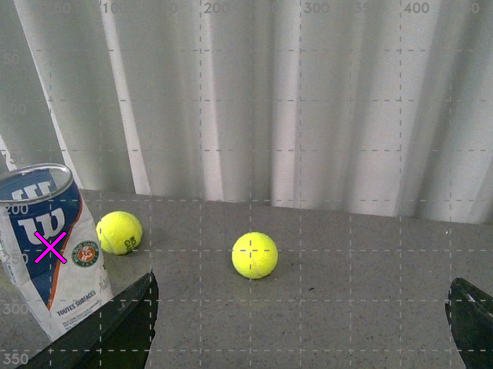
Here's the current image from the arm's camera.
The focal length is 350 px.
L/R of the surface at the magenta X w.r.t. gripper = Left
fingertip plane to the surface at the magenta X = 16.8 cm
